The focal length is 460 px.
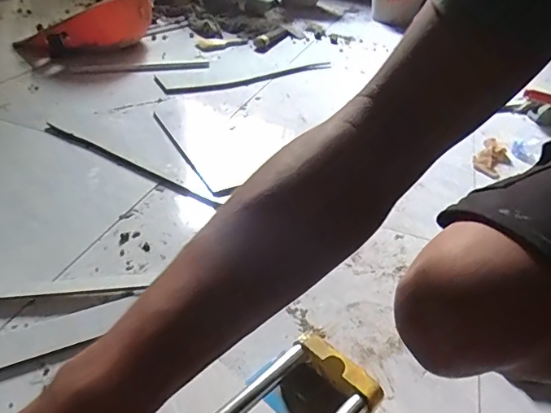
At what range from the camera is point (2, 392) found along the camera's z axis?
1.742ft

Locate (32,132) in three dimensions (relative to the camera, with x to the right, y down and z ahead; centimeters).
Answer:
(-55.2, -16.9, 103.7)

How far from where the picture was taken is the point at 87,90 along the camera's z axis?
1.19 m

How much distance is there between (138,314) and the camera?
221 millimetres

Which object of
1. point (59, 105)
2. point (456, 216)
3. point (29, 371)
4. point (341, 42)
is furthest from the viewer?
point (341, 42)

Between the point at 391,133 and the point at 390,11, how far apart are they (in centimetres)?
207.0

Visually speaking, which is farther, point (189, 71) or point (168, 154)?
point (189, 71)

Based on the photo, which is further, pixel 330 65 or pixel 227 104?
pixel 330 65

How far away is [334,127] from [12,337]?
1.730ft

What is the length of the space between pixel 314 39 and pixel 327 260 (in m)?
1.70

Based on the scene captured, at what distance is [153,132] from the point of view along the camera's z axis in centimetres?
102.3

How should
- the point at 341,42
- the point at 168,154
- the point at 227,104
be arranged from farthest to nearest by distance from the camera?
the point at 341,42
the point at 227,104
the point at 168,154

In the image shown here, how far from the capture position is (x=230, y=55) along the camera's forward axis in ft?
5.09

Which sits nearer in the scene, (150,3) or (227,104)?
(227,104)

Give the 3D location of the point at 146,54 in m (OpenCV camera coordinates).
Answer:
(-0.413, -0.488, 1.469)

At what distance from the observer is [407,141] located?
0.29 metres

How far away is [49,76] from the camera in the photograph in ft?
4.21

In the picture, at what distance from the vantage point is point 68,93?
3.882ft

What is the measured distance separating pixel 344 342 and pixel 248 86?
2.978ft

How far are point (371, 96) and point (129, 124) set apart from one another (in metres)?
0.88

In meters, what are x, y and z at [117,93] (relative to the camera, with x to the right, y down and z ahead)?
(-0.416, -0.299, 1.204)

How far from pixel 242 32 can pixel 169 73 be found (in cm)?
53.2

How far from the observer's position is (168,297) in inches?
8.71
